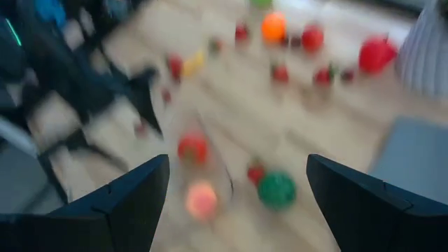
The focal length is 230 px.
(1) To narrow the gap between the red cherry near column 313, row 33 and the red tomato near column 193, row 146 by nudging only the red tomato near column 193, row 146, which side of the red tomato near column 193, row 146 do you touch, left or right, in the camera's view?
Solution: left
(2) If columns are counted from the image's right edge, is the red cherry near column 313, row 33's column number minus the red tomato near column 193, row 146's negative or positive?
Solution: negative
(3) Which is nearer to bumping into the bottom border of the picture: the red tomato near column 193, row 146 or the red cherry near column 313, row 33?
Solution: the red tomato
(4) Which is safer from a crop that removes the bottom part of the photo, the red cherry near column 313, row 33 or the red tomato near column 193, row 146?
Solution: the red cherry
